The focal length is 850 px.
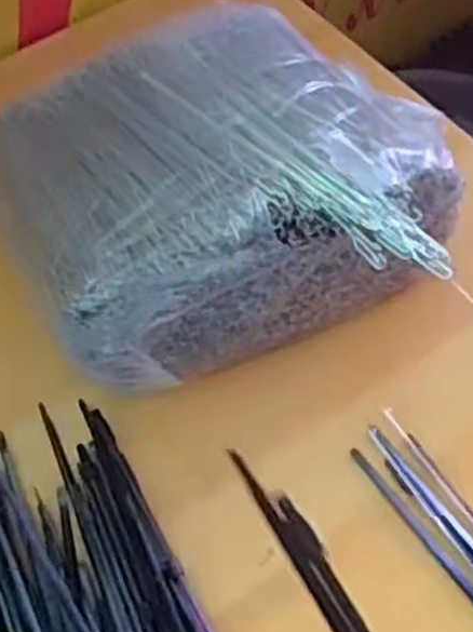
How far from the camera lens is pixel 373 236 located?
37.5 cm

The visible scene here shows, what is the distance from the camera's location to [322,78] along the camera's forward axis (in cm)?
45.1

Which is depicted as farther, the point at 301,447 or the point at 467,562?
the point at 301,447

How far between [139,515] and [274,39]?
26.8 centimetres

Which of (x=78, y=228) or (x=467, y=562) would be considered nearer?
(x=467, y=562)

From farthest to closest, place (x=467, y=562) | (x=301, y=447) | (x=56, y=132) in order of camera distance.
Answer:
(x=56, y=132)
(x=301, y=447)
(x=467, y=562)

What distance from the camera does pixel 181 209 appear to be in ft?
1.328

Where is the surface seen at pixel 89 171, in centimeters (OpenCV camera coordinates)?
(-7.6, -7.5, 43.9)

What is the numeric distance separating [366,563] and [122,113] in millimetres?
258

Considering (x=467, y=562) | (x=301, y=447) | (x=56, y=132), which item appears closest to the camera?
(x=467, y=562)

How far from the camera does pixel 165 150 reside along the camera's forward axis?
0.427 meters

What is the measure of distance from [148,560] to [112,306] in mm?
115

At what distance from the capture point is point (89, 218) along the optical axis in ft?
1.396

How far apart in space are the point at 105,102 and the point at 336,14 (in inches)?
15.27

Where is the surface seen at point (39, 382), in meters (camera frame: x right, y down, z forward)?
(-0.102, 0.034, 0.447)

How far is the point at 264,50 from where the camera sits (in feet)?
1.522

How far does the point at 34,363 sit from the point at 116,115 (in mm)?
138

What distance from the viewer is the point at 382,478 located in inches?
15.43

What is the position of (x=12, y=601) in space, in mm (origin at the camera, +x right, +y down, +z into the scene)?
(-95, 121, 368)

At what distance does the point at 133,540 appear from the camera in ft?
1.260

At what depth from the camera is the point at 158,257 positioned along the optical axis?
1.303ft

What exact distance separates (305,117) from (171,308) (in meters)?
0.120

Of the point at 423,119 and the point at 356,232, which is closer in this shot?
the point at 356,232
